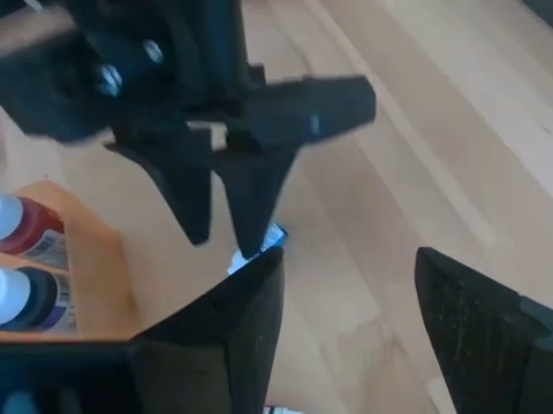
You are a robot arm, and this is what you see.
lateral correction for the small bottle at <10, 222>	left
end effector approach offset of the small bottle at <10, 222>	3.8 inches
